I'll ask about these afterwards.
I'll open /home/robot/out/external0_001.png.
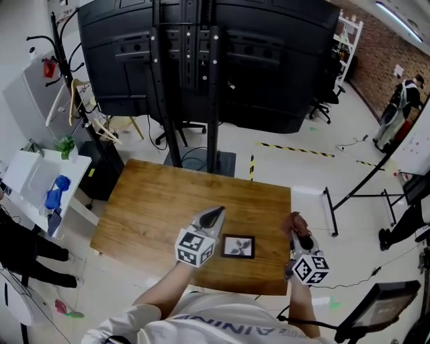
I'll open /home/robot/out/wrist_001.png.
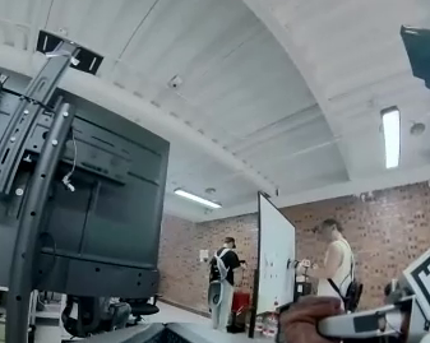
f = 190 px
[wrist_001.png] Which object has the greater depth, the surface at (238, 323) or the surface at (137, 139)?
The surface at (238, 323)
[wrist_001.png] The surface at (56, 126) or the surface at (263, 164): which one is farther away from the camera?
The surface at (263, 164)
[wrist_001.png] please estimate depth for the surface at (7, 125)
31.6 cm
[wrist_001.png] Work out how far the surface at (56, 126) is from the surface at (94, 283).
44.0 cm
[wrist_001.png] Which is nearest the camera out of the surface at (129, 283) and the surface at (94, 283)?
The surface at (94, 283)
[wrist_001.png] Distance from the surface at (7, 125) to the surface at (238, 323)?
404.6 cm
